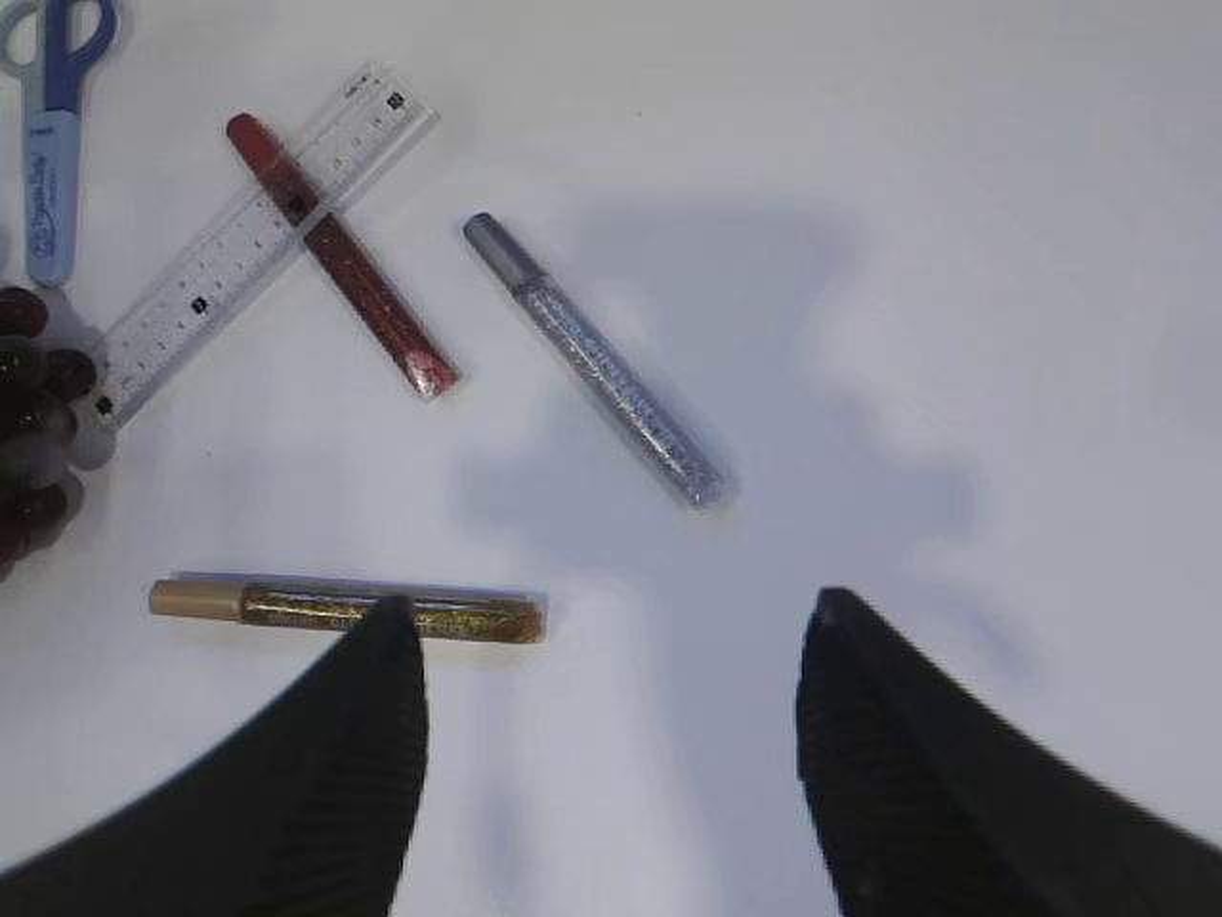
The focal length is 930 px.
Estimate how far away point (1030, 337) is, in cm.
31.0
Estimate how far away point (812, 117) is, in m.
0.333
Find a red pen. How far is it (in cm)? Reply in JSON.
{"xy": [287, 182], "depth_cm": 33.5}
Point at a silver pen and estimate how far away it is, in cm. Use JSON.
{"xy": [608, 377], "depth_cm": 31.0}
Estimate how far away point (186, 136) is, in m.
0.357
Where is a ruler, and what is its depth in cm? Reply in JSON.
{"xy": [375, 115], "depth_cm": 32.8}
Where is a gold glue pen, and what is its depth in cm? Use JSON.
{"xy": [472, 616], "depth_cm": 29.8}
